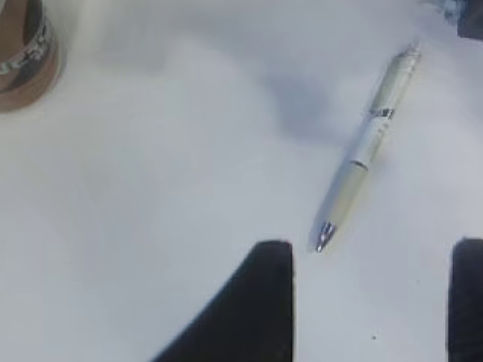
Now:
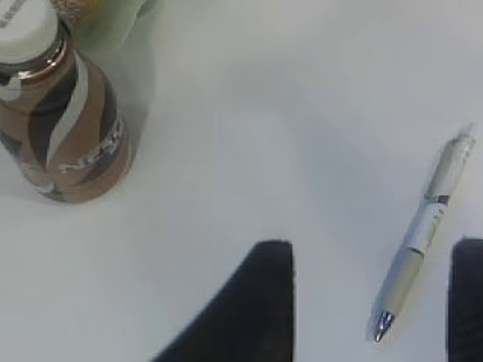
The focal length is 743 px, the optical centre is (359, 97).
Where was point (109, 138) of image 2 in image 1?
[35, 42]
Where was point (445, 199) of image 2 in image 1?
[390, 112]
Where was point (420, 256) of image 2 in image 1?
[363, 169]
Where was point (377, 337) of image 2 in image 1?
[319, 247]
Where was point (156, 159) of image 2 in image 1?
[89, 69]
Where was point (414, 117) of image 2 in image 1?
[359, 30]
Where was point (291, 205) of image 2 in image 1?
[232, 117]
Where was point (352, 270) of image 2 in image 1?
[294, 182]
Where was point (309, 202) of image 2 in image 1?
[251, 114]
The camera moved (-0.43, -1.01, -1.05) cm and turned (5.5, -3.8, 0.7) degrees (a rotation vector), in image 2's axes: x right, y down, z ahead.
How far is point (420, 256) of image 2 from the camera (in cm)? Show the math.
Match in image 1: (363, 169)
Lens distortion: small
With the camera's turn undone = (363, 169) rotated by (-5.5, 3.8, -0.7) degrees = (414, 242)
Disparity in y = 242 − 256 = -14 px
Pixels from centre = 242 − 97 = 145 px
Depth = (focal length × move down − pixels from centre × move ahead) / disparity = (743 × (-1.01) − 145 × (-1.05)) / (-14) = (-750.43 − (-152.25)) / (-14) = -598.18 / (-14) = 42.7 cm
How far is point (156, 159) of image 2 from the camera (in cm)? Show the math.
Match in image 1: (89, 69)
Lens distortion: small
With the camera's turn undone = (89, 69) rotated by (-5.5, 3.8, -0.7) degrees = (143, 143)
Disparity in y = 143 − 159 = -16 px
Pixels from centre = 143 − 97 = 46 px
Depth = (focal length × move down − pixels from centre × move ahead) / disparity = (743 × (-1.01) − 46 × (-1.05)) / (-16) = (-750.43 − (-48.3)) / (-16) = -702.13 / (-16) = 43.9 cm
